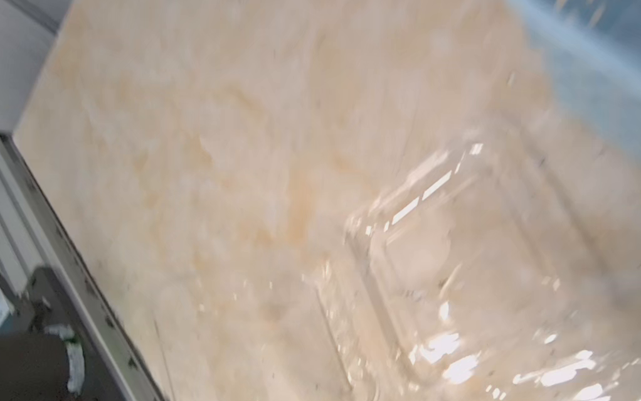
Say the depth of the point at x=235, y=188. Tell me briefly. Close to 12.2 in.
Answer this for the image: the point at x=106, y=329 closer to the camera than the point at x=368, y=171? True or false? false
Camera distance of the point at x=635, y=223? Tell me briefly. 6.7 in from the camera.
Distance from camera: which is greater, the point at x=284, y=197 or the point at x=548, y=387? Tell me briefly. It would be the point at x=284, y=197.
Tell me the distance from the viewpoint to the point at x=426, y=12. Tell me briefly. The camera is 10.0 in from the point at x=426, y=12.
